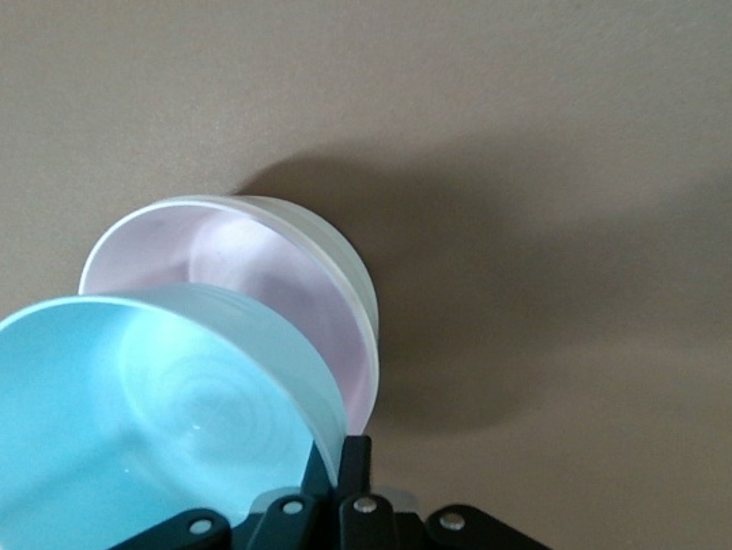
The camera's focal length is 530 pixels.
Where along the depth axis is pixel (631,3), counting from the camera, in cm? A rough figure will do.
17 cm
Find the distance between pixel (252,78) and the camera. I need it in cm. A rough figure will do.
22 cm
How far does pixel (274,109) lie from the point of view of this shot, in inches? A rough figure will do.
9 in
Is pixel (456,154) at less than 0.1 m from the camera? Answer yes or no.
No
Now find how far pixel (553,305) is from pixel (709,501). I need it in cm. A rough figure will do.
12 cm
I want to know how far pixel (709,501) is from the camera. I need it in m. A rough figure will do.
0.23 m
